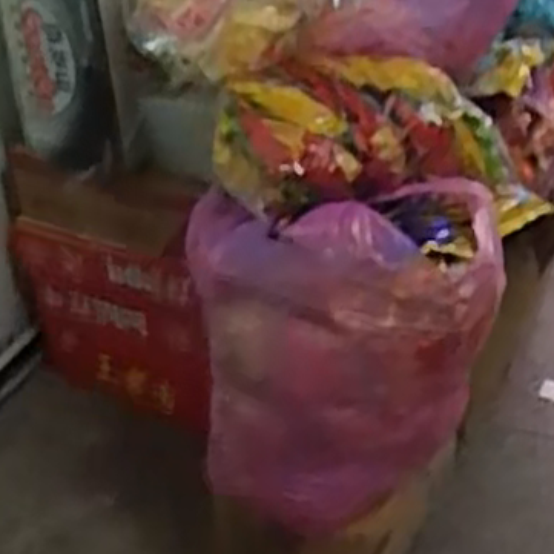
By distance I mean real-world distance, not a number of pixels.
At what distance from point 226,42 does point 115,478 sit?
0.84 m

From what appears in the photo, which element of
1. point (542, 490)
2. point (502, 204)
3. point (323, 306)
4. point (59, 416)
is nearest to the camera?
point (323, 306)

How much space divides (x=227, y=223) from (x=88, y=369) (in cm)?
67.9

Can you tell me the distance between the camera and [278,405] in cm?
128.3

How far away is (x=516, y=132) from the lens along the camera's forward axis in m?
1.59

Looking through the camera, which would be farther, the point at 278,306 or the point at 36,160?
the point at 36,160

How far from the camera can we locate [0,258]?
1697mm

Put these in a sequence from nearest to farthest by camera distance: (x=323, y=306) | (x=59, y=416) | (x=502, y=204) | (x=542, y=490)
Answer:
1. (x=323, y=306)
2. (x=502, y=204)
3. (x=542, y=490)
4. (x=59, y=416)

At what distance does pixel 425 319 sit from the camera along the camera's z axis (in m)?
1.22

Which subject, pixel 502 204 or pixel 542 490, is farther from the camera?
pixel 542 490

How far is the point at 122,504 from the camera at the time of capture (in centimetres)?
174.4

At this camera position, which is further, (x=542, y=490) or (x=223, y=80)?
(x=542, y=490)

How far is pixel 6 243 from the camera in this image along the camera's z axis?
5.590 ft

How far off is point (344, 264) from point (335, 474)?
0.947 ft

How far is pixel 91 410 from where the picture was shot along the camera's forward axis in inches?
74.18

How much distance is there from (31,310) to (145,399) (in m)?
0.23

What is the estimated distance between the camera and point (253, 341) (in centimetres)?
127.6

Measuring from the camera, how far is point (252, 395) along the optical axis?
129.3 cm

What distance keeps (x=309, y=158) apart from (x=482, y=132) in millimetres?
306

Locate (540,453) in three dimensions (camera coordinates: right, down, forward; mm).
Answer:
(411, 273, 1770)

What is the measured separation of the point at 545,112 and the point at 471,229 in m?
0.46

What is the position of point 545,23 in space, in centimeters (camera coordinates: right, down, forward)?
(43.2, -40.7, 177.0)

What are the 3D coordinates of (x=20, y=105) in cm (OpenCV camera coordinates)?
(-35.8, -23.9, 153.5)
